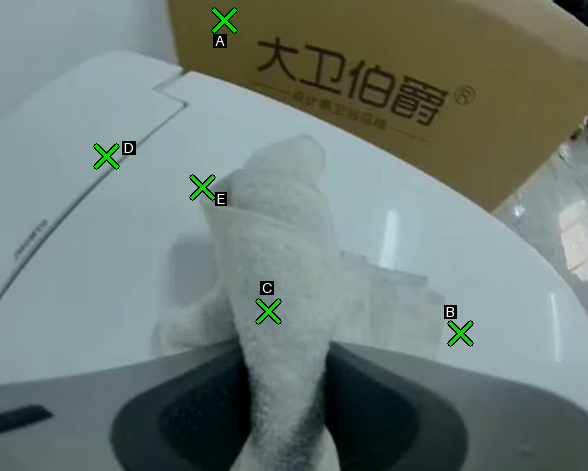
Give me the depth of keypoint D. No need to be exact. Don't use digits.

Seventeen centimetres.

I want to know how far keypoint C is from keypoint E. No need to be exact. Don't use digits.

Eleven centimetres.

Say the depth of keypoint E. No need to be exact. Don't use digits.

Seventeen centimetres.

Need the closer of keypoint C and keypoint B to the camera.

Keypoint C.

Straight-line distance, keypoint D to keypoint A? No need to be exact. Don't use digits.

Forty centimetres.

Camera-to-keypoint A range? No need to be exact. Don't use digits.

Thirty-seven centimetres.

